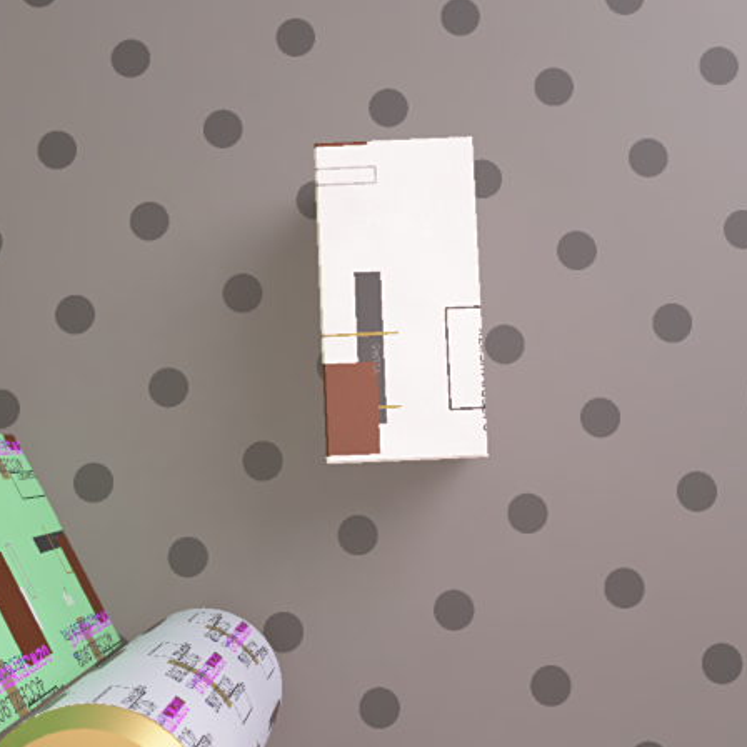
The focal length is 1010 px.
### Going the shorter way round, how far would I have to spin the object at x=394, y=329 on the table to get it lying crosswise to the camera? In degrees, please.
88

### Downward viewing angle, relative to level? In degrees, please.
86

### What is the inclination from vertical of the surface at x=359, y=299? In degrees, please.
90

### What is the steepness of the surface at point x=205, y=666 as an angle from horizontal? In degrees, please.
90

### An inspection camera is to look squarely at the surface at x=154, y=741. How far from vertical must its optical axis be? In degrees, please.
45

